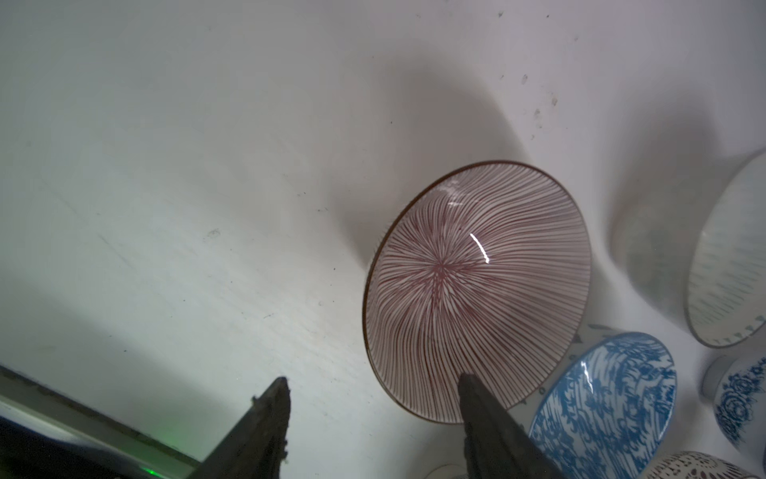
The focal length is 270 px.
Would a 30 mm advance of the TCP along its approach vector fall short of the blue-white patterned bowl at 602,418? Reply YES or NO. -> YES
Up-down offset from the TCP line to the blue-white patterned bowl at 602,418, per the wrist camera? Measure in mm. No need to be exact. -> down 114
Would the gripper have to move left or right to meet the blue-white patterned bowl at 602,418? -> right
